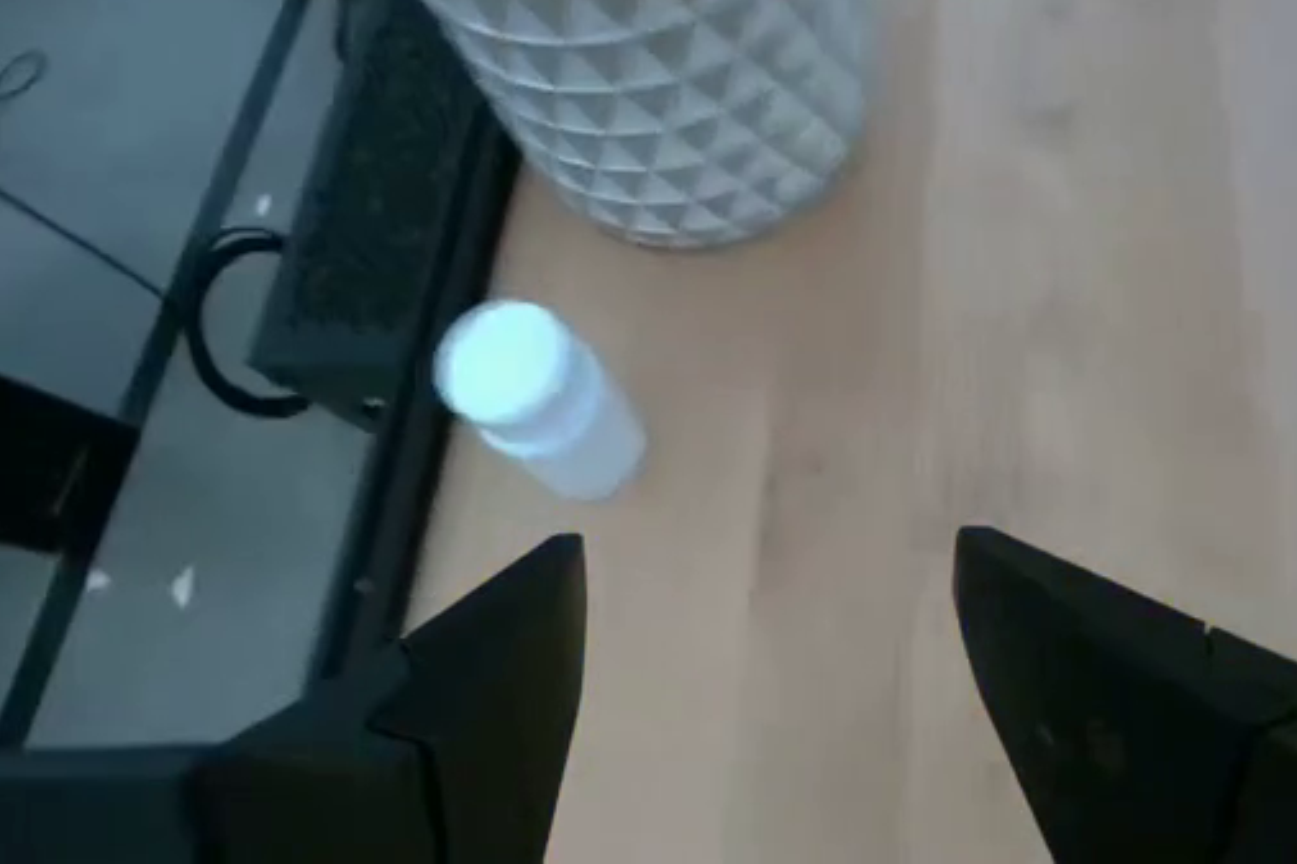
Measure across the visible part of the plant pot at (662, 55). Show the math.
True size ≈ 12.3 cm
Edges: (488, 94), (865, 94)
Size in pixels = 865 - 488 = 377 px
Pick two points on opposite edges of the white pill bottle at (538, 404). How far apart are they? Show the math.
True size ≈ 3.8 cm
Edges: (495, 448), (591, 352)
Size in pixels = sqrt((591 - 495)^2 + (448 - 352)^2) = 136 px
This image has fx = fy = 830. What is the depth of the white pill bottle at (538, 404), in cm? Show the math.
Distance from the camera = focal length * true size / size in pixels = 830 * 3.8 / 136 = 23.2 cm
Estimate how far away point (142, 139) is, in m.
1.764
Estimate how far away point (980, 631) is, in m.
0.098
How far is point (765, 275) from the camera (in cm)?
28.7
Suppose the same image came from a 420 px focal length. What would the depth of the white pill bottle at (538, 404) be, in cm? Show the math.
Distance from the camera = focal length * true size / size in pixels = 420 * 3.8 / 136 = 11.7 cm
